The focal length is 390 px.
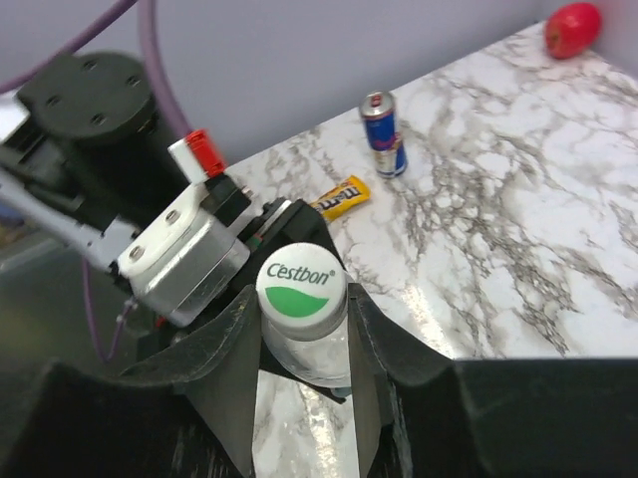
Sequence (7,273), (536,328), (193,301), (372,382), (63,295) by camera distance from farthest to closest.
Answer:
1. (7,273)
2. (63,295)
3. (536,328)
4. (193,301)
5. (372,382)

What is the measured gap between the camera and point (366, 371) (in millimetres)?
83

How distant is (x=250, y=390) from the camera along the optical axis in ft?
0.37

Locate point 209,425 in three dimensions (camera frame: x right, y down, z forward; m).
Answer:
(-0.022, 0.036, 0.075)

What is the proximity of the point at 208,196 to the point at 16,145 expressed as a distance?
17.1 cm

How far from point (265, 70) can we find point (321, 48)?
0.11m

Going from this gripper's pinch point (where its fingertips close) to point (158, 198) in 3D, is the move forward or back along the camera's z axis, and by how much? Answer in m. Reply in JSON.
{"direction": "forward", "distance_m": 0.075}

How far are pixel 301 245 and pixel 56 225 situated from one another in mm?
445

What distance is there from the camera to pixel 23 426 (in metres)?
0.03

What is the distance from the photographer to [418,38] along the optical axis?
73.4 centimetres

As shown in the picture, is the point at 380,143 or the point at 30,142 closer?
the point at 30,142

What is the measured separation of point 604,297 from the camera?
0.44 m

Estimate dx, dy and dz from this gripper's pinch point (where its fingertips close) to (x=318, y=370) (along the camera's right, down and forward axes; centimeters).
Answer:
(0.5, 3.5, 1.6)

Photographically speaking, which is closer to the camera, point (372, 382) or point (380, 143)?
point (372, 382)

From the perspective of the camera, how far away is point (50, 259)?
2.646ft

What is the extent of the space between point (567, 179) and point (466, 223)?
15.0 cm

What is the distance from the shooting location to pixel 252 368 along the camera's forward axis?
0.12 metres

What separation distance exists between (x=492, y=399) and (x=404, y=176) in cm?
62.0

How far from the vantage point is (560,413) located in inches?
1.23

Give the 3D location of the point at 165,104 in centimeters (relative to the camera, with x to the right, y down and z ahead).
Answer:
(-6.1, -5.3, 15.1)

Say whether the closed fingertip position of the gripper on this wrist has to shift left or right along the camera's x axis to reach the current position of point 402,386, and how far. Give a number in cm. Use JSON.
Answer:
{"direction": "right", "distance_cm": 1.6}

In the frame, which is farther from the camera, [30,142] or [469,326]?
[469,326]

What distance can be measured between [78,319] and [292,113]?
0.55m

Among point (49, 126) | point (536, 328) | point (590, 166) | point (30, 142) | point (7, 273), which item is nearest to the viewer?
point (49, 126)

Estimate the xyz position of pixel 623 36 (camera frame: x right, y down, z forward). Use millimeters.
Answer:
(459, -311, 589)

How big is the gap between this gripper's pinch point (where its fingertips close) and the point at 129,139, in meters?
0.12

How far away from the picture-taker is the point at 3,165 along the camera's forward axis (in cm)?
24.0
